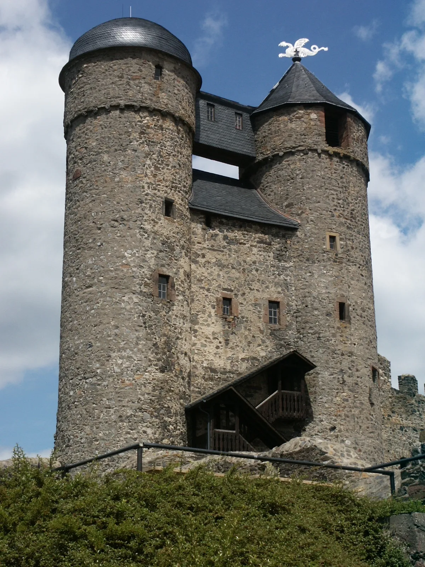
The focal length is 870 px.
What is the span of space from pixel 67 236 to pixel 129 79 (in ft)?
17.6

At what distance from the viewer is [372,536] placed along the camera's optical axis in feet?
51.8

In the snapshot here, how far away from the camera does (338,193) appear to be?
1185 inches

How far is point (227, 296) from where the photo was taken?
1102 inches

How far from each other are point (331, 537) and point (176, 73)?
57.6ft

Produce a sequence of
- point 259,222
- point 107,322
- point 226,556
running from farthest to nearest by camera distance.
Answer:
1. point 259,222
2. point 107,322
3. point 226,556

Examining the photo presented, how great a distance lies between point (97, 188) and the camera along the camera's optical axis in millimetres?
26594

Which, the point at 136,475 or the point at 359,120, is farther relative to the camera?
the point at 359,120

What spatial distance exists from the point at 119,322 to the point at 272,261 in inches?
263

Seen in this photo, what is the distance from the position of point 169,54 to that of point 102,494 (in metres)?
17.0

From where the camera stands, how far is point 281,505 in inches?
638

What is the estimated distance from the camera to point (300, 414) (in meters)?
27.0

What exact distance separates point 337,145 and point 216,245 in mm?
6580

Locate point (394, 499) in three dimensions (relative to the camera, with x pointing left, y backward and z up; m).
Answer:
(-3.46, -16.45, -4.11)

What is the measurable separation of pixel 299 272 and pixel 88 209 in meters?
7.47

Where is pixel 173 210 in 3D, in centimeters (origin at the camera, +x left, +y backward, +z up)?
(121, -2708, 227)

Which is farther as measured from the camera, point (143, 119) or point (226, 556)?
point (143, 119)

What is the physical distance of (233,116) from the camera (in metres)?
31.9

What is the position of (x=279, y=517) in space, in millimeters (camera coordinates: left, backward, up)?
(-1228, -15852, -4273)

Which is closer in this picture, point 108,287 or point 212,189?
point 108,287

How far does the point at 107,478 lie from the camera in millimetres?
16172

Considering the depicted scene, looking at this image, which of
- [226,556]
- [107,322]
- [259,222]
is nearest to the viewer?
[226,556]

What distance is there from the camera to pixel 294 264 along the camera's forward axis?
2938 cm
